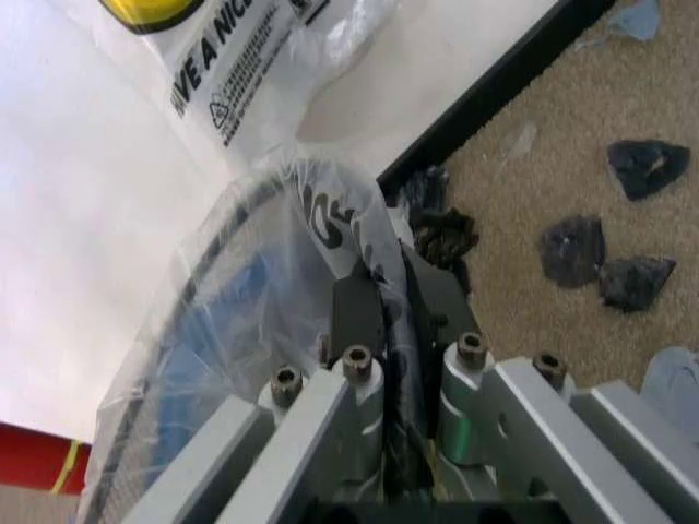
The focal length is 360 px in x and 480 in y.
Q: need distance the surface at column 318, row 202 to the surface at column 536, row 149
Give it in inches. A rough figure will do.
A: 15 inches.
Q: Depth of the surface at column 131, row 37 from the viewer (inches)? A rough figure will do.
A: 11 inches.
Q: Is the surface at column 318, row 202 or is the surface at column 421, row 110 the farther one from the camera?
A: The surface at column 421, row 110.
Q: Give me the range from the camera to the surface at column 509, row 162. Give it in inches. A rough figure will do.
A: 17 inches.
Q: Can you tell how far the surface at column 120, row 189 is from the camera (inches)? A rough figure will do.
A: 18 inches.
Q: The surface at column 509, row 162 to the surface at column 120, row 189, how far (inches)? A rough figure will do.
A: 19 inches.
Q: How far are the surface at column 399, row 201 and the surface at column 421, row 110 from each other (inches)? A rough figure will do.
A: 4 inches.
